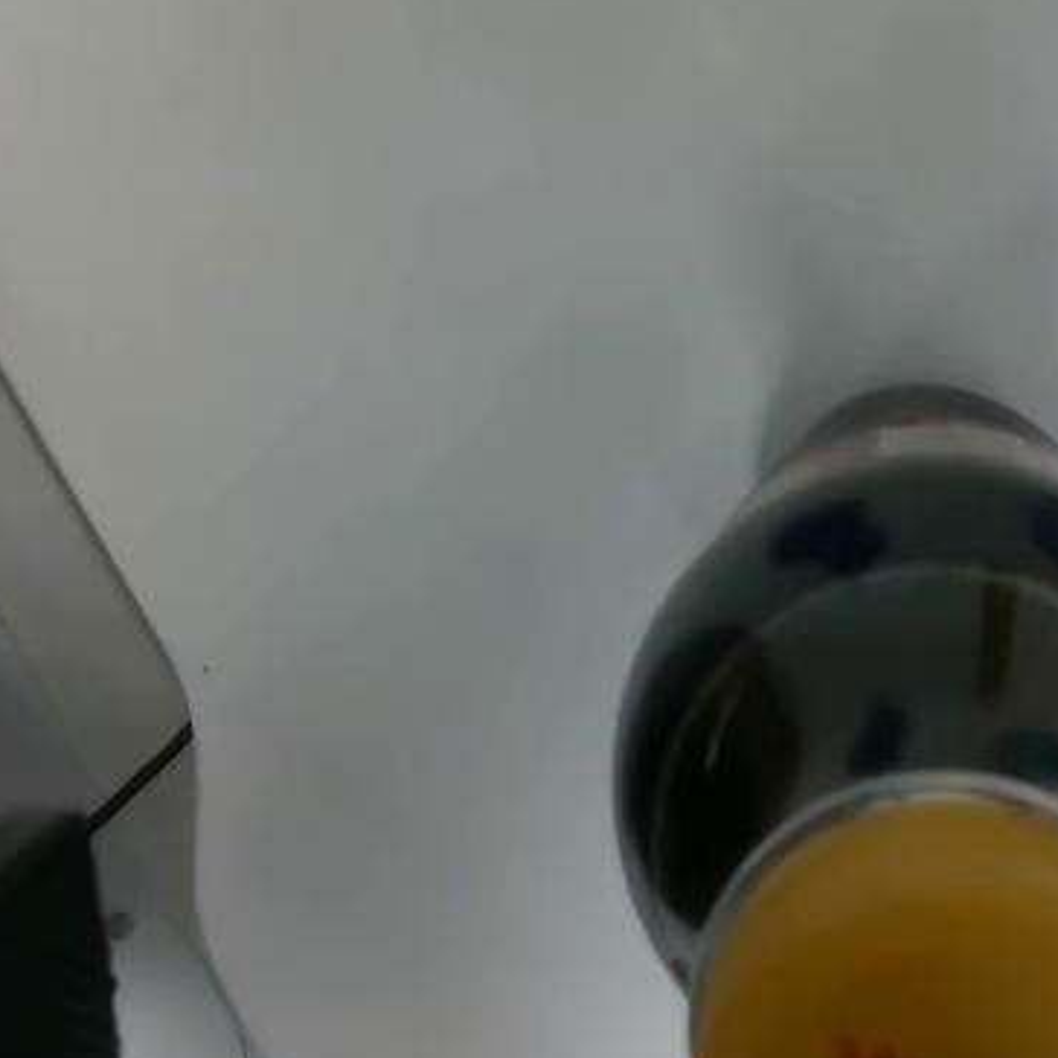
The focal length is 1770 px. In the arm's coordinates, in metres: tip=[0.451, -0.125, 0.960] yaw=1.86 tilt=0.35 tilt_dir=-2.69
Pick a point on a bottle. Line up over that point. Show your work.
Bottle: at (951, 669)
Going straight down, the gripper lands at: (804, 936)
Error right in the image ≈ 0.012 m
Error up in the image ≈ 0.014 m
Image right, in the arm's axes = (cos(yaw), sin(yaw)) = (cos(1.86), sin(1.86)) = (-0.285, 0.958)
Image up, in the arm's axes = (-sin(yaw), cos(yaw)) = (-0.958, -0.285)
Move = error right × image right + error up × image up = 0.012 × (-0.285, 0.958) + 0.014 × (-0.958, -0.285) = (-0.017, 0.008) m
New position = tip + move = (0.451, -0.125) + (-0.017, 0.008) = (0.434, -0.117) m
Length of the move = √((-0.017)² + 0.008²) = 0.019 m
Lined up already (within 0.02 m)? 0.019 < 0.02, so yes
